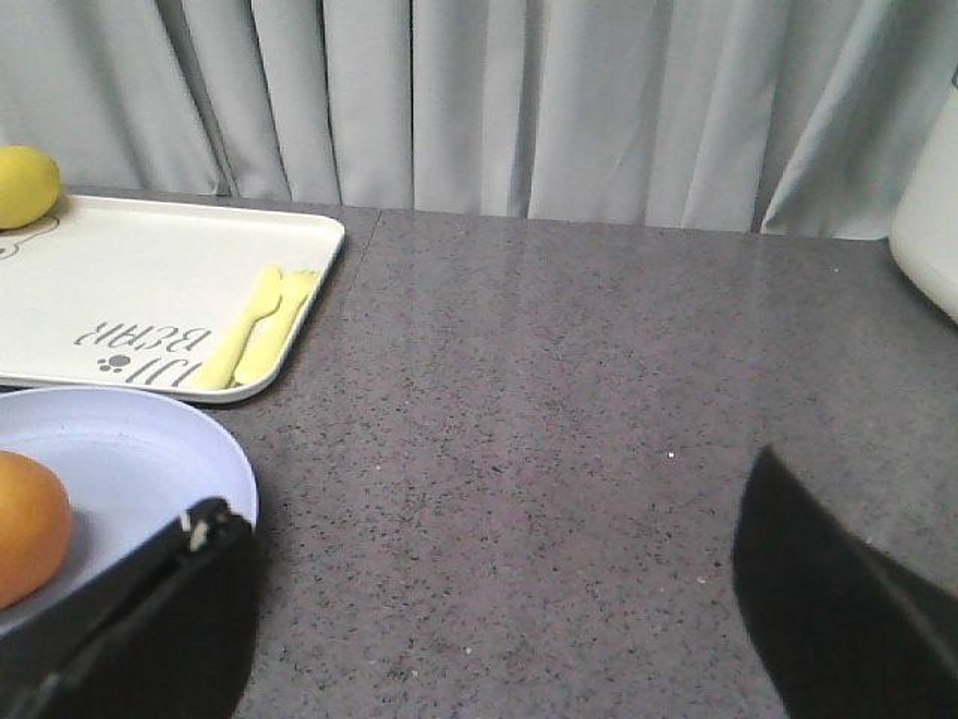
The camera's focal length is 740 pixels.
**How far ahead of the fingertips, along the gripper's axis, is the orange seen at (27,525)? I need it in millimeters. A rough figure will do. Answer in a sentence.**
The fingertips would draw even with the orange seen at (27,525) after a forward move of 170 mm.

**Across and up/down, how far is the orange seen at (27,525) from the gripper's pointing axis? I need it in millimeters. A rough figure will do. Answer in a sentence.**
Aligning the claw with the orange seen at (27,525) in the gripper's own frame takes 194 mm to the left and 113 mm down.

